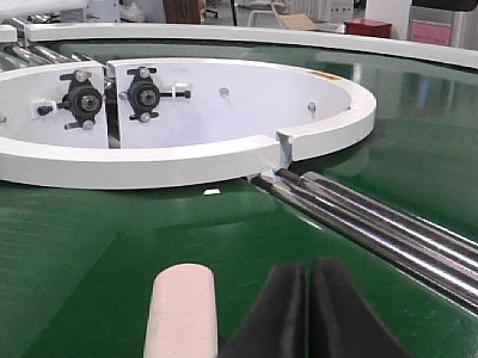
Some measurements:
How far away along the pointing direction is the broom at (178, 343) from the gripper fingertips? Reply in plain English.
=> The along-axis distance from the fingertips to the broom at (178, 343) works out to 155 mm.
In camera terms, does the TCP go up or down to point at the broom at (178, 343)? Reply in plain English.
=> In the camera picture, the jaws need to travel toward the broom at (178, 343) by going down.
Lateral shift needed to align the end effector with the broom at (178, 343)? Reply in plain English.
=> The arm's lateral step to align the jaws with the broom at (178, 343) is 65 mm to the left.
